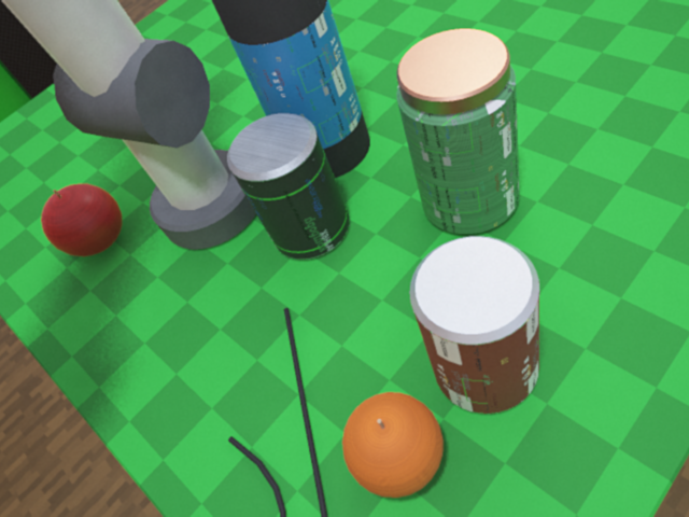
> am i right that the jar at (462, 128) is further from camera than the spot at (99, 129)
No
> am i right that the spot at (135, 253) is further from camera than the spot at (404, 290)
Yes
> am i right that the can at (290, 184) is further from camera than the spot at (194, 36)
No
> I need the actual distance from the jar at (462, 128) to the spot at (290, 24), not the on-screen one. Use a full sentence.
The jar at (462, 128) and the spot at (290, 24) sit about 16.1 cm from each other.
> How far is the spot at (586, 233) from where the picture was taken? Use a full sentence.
The spot at (586, 233) lies at roughly 45.7 cm from the camera.
